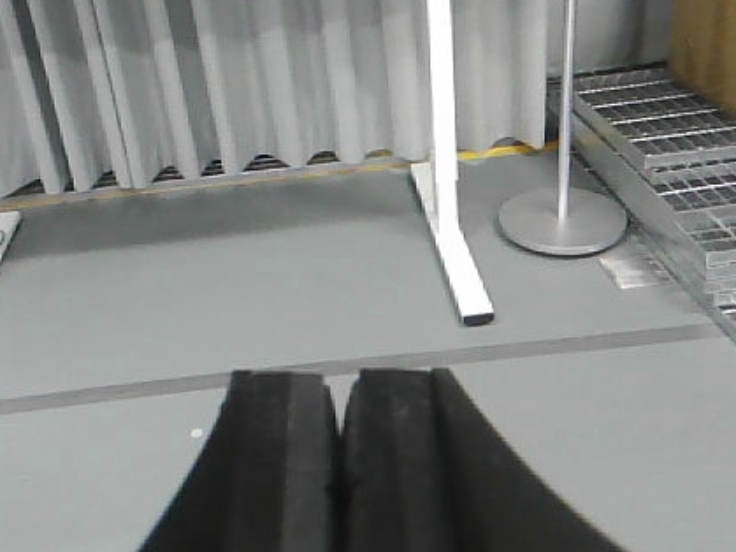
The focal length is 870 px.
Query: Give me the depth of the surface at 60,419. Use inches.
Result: 60.5 inches
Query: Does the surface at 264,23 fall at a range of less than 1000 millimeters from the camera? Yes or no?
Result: no
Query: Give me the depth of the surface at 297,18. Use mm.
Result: 2090 millimeters
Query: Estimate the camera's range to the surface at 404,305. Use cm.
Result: 176.0 centimeters
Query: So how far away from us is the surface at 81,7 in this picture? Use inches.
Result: 77.9 inches
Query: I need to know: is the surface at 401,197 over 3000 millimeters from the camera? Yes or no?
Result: no
